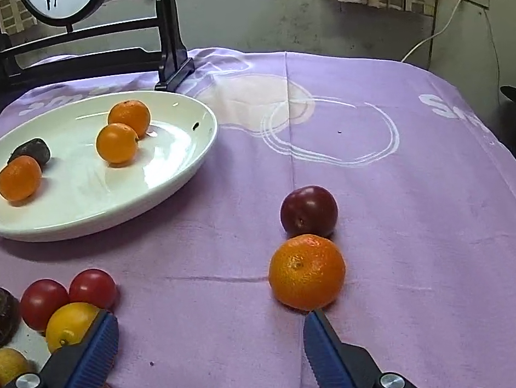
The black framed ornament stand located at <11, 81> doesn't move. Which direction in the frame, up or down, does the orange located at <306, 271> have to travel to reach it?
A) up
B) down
A
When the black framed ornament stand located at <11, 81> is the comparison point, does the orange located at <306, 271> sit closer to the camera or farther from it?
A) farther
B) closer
B
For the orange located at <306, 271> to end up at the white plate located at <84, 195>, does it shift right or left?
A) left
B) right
A
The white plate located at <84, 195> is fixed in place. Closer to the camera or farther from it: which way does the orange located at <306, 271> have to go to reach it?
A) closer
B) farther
B
